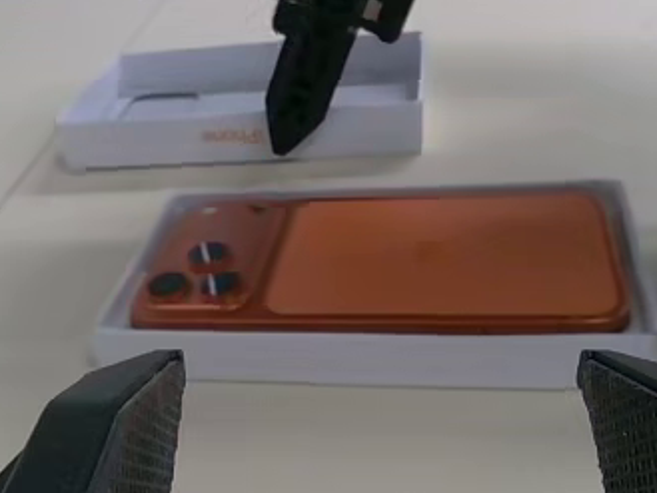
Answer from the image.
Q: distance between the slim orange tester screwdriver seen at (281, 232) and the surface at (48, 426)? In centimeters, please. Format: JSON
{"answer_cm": null}
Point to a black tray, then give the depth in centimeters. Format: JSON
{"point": null, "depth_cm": null}
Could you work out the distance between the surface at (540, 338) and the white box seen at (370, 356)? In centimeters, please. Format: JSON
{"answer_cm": 5.1}
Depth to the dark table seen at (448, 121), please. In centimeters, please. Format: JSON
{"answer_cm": null}
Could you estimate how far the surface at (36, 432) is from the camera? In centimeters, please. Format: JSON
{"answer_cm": 7.2}
